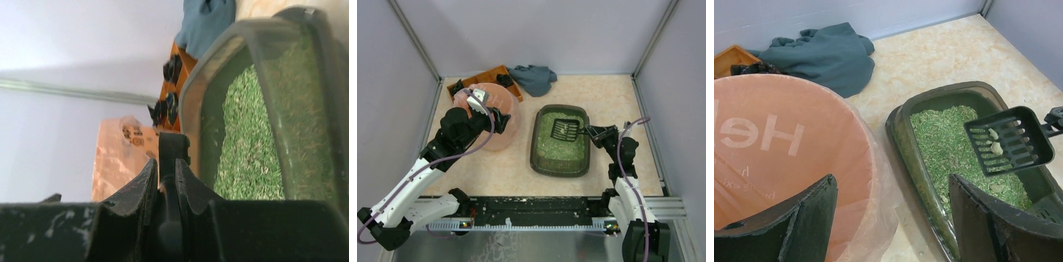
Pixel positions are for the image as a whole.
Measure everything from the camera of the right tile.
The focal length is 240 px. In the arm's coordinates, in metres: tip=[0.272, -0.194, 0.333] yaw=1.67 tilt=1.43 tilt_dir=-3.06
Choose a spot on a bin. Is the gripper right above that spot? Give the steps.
Bin: at (784, 124)
Where the gripper would land: (883, 217)
Error right in the picture ≈ -0.125 m
Error up in the picture ≈ 0.121 m
Picture right, in the arm's axes = (cos(yaw), sin(yaw)) = (cos(1.67), sin(1.67)) = (-0.099, 0.995)
Picture up, in the arm's axes = (-sin(yaw), cos(yaw)) = (-0.995, -0.099)
Move = error right × picture right + error up × picture up = -0.125 × (-0.099, 0.995) + 0.121 × (-0.995, -0.099) = (-0.108, -0.136) m
Target = tip + move = (0.272, -0.194) + (-0.108, -0.136) = (0.164, -0.330) m
Distance to move = √((-0.108)² + (-0.136)²) = 0.174 m
Lined up (within 0.02 m)? 0.174 ≥ 0.02, so no
